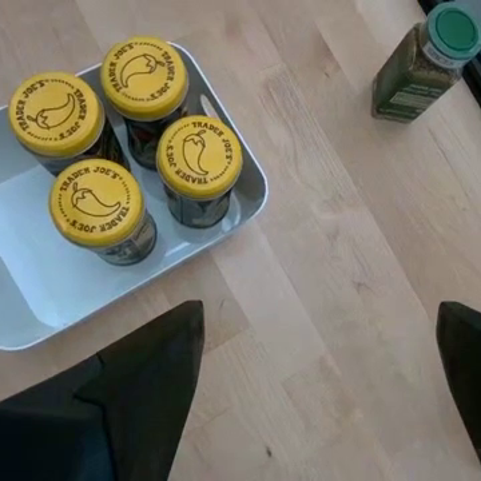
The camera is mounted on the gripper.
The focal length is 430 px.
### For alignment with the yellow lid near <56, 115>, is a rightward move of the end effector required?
nope

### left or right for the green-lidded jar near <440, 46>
right

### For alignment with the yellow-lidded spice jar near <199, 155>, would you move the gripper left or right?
left

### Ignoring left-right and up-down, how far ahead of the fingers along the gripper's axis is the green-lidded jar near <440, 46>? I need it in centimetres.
23.4 centimetres

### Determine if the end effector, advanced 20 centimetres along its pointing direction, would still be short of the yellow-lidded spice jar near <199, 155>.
nope

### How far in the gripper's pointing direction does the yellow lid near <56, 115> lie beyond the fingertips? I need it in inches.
6.0 inches

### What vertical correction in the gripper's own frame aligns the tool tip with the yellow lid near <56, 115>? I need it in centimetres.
up 3.9 centimetres

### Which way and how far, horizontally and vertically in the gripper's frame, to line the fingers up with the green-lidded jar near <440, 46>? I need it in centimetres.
right 10.0 centimetres / up 7.9 centimetres

